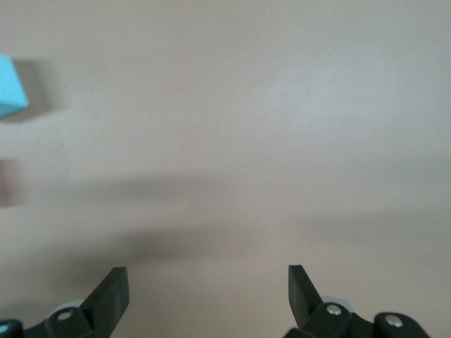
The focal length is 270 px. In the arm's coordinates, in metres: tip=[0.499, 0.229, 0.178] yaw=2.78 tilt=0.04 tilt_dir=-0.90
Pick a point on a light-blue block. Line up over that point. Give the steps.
Light-blue block: at (13, 98)
Where the gripper would land: (222, 204)
Offset right in the picture ≈ -0.237 m
Offset up in the picture ≈ 0.129 m
Picture right, in the arm's axes = (cos(yaw), sin(yaw)) = (cos(2.78), sin(2.78)) = (-0.935, 0.354)
Picture up, in the arm's axes = (-sin(yaw), cos(yaw)) = (-0.354, -0.935)
Move = offset right × picture right + offset up × picture up = -0.237 × (-0.935, 0.354) + 0.129 × (-0.354, -0.935) = (0.176, -0.205) m
Goal = tip + move = (0.499, 0.229) + (0.176, -0.205) = (0.675, 0.024) m
Length of the move = √(0.176² + (-0.205)²) = 0.270 m
Lined up before moving (within 0.02 m)? 0.270 ≥ 0.02, so no
